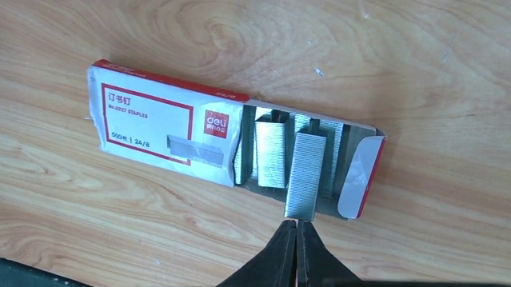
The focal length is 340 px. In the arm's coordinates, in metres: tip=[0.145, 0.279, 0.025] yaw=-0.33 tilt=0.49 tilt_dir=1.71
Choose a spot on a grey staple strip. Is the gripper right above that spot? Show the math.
Grey staple strip: at (310, 144)
Where the gripper would land: (292, 214)
Offset right in the picture ≈ 0.011 m
Offset up in the picture ≈ 0.039 m
Picture right, in the arm's axes = (cos(yaw), sin(yaw)) = (cos(-0.33), sin(-0.33)) = (0.946, -0.324)
Picture up, in the arm's axes = (-sin(yaw), cos(yaw)) = (0.324, 0.946)
Move = offset right · picture right + offset up · picture up = 0.011 · (0.946, -0.324) + 0.039 · (0.324, 0.946) = (0.023, 0.033) m
Goal = tip + move = (0.145, 0.279) + (0.023, 0.033) = (0.168, 0.312) m
Distance to move = √(0.023² + 0.033²) = 0.040 m
Lined up (within 0.02 m)? 0.040 ≥ 0.02, so no
